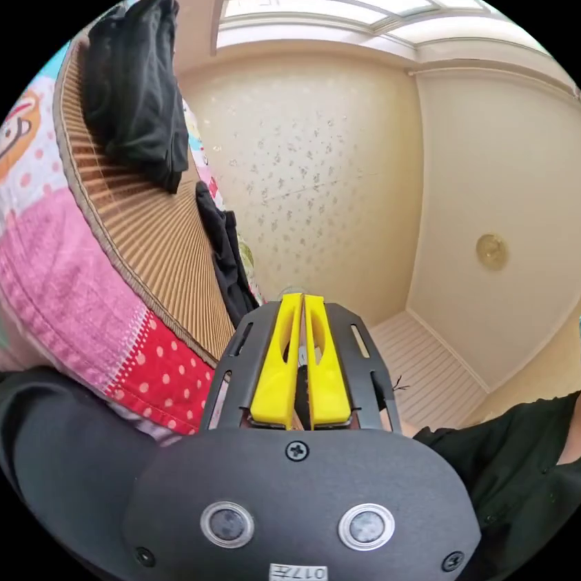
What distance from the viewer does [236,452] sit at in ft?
0.15

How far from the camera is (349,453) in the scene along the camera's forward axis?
1.69 inches

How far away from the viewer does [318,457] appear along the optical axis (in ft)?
0.14

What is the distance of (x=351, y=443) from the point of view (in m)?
0.04

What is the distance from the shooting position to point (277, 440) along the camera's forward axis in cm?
4.8

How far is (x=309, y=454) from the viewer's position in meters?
0.04

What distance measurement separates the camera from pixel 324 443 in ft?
0.15

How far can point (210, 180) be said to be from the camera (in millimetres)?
1688
